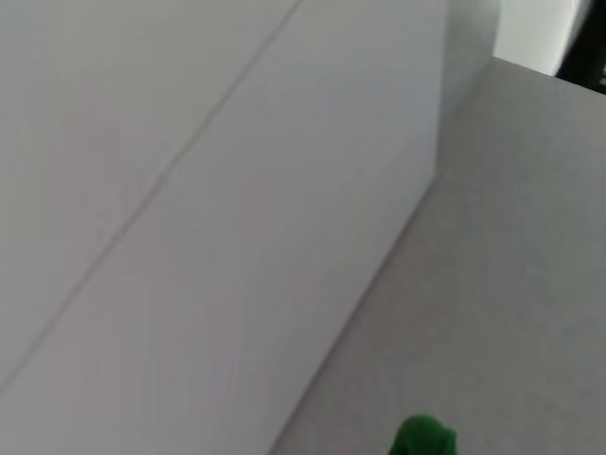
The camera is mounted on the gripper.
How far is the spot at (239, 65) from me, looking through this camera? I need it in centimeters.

49.6 cm

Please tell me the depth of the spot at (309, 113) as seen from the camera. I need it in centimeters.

60.7 cm

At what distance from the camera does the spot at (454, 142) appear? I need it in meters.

1.033 m

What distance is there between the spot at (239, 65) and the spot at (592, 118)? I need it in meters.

0.763 m

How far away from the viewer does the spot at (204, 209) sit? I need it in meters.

0.538 m

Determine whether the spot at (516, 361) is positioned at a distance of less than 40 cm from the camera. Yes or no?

no

